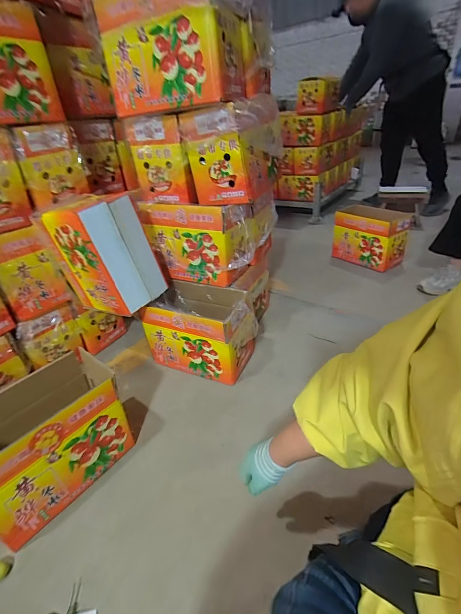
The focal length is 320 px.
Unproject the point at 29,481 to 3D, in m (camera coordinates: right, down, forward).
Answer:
(-0.434, 0.377, 0.685)

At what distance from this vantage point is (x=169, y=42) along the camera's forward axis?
819 millimetres

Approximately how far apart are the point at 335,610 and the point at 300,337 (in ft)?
3.355

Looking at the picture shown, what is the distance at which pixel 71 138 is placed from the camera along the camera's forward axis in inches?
40.83

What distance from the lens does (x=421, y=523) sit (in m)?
0.221

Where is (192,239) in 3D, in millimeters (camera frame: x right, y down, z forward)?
(-129, -228, 1075)

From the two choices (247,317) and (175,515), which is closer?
(175,515)

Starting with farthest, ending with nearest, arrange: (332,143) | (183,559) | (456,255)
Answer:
(332,143), (456,255), (183,559)

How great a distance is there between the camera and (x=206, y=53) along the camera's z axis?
0.800m

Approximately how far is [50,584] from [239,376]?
691 mm

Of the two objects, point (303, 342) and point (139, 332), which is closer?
point (303, 342)

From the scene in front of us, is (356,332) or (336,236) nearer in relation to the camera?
(356,332)

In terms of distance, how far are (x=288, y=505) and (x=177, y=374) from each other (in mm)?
566

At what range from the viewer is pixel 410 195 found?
2.057 m

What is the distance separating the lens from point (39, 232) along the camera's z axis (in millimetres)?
1014

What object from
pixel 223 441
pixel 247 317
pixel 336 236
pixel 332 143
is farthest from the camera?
pixel 332 143

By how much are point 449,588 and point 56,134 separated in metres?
1.254

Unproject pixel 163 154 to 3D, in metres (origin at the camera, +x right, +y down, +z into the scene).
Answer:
(-0.211, -0.481, 1.001)

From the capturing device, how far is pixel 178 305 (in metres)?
1.215

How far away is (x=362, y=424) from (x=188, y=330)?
760mm

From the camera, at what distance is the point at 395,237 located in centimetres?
158.0

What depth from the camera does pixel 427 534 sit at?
21.4 cm

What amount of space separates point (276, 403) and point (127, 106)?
40.74 inches
